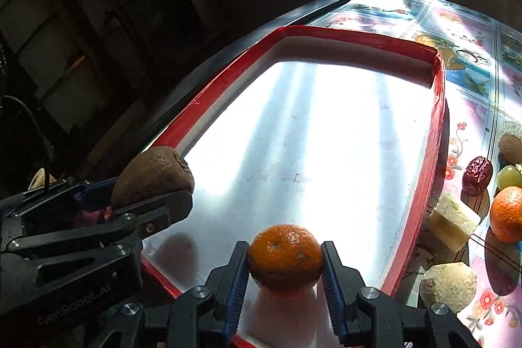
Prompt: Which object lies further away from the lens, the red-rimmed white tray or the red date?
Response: The red-rimmed white tray

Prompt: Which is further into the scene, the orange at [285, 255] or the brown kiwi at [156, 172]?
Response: The brown kiwi

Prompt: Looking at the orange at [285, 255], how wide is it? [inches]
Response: About 1.3 inches

